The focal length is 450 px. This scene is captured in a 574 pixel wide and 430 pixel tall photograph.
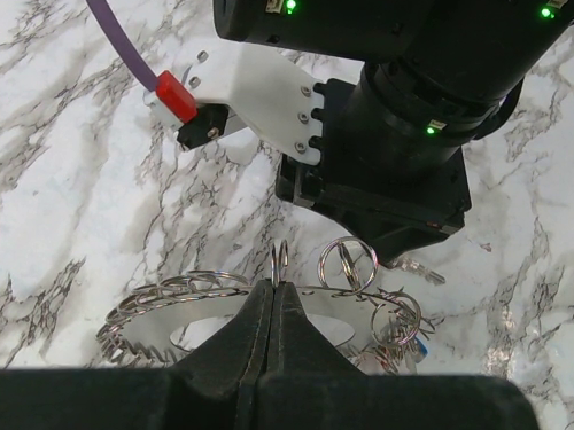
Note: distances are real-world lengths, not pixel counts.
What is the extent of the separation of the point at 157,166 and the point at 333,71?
179mm

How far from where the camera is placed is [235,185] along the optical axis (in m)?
0.36

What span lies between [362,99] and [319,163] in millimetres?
35

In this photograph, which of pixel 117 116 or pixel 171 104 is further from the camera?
pixel 117 116

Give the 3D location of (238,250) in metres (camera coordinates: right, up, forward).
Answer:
(-0.036, -0.027, 0.337)

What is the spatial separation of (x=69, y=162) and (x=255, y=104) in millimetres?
248

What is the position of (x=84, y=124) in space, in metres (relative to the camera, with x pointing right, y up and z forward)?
(-0.181, 0.081, 0.408)

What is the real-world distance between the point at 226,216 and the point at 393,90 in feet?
0.65

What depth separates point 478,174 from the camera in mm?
353

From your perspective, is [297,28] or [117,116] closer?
[297,28]

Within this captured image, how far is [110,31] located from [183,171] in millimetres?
197

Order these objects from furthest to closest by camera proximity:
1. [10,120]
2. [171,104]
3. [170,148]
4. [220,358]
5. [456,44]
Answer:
[10,120] → [170,148] → [171,104] → [456,44] → [220,358]

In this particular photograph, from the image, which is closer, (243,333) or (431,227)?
(243,333)

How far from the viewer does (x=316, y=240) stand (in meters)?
0.34

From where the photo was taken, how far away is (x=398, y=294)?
297mm

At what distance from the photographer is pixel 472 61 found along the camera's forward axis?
0.16 metres

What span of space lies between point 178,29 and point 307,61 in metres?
0.14

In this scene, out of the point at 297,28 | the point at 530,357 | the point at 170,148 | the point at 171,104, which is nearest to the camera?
the point at 297,28

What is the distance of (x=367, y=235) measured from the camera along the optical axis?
0.28 meters

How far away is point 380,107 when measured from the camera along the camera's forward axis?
191 mm

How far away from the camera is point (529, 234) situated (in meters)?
0.33

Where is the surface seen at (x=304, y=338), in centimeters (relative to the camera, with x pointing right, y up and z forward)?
(0.4, -2.6, 9.4)

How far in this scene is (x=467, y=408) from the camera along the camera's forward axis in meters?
0.03
